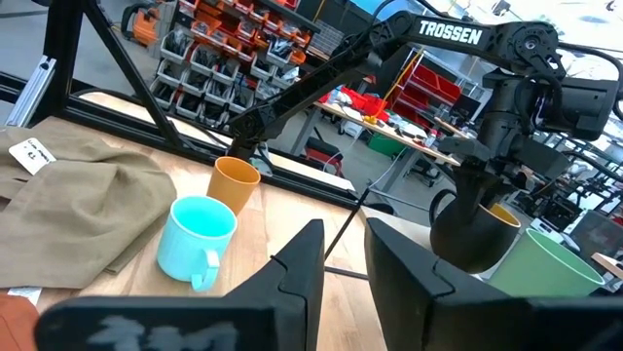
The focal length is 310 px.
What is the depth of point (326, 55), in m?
4.169
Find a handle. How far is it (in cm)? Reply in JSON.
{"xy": [201, 281], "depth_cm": 37.7}
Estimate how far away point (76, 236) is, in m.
0.380
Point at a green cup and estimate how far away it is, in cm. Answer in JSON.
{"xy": [541, 269], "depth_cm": 33.4}
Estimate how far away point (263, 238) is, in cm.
57.0
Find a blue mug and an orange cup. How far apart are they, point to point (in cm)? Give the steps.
Blue mug: at (208, 239), depth ≈ 37.3 cm
Orange cup: at (230, 172), depth ≈ 54.4 cm
Difference across the image ≈ 8.5 cm
Depth difference = 54.4 − 37.3 = 17.1 cm
Distance = √(difference across the image² + depth difference²) = √(8.5² + 17.1²) = 19.1 cm
